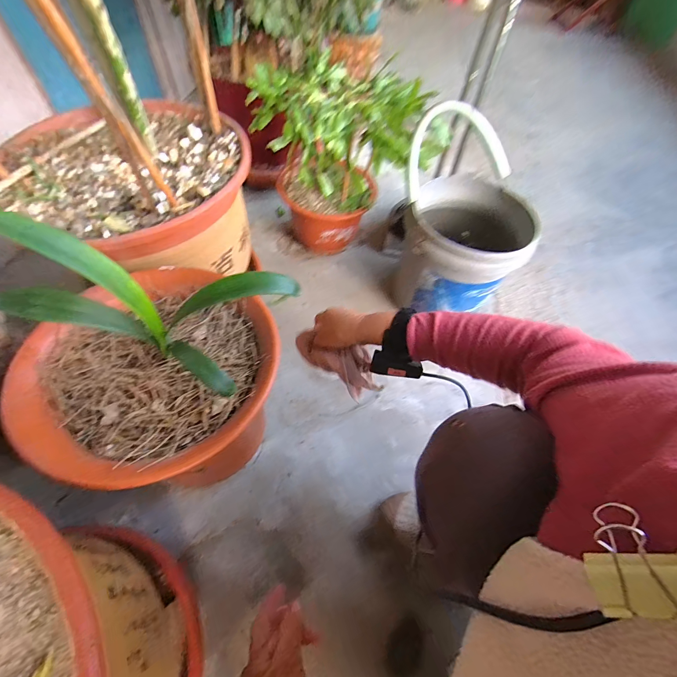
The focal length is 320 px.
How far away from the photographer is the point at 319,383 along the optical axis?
716 mm

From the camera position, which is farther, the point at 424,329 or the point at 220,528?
the point at 220,528

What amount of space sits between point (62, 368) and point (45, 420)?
0.210 feet

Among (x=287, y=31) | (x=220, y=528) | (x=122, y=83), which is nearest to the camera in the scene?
(x=122, y=83)

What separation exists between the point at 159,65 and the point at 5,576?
1721 millimetres

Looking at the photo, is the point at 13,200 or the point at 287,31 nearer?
the point at 13,200

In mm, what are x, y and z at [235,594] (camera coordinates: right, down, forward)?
(-164, 407, 509)

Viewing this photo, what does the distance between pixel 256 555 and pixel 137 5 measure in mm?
1764

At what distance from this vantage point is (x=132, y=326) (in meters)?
0.359

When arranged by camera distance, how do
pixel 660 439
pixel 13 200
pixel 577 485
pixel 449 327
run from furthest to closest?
1. pixel 13 200
2. pixel 449 327
3. pixel 577 485
4. pixel 660 439

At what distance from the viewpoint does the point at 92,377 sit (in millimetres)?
379

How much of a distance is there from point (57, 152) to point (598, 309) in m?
1.283

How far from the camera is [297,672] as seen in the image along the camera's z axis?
0.980 ft

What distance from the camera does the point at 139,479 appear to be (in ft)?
1.001

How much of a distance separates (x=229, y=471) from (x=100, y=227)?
45.0 centimetres

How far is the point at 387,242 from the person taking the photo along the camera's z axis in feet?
3.277

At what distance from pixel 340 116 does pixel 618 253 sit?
992mm

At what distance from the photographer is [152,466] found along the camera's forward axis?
0.318 metres

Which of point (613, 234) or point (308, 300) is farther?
point (613, 234)

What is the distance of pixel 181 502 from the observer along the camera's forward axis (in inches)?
22.28

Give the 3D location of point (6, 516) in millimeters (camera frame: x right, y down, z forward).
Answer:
(-242, 129, 233)

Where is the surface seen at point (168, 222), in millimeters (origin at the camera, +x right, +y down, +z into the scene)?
(-235, -160, 442)

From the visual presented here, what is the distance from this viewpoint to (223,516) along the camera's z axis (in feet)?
1.857
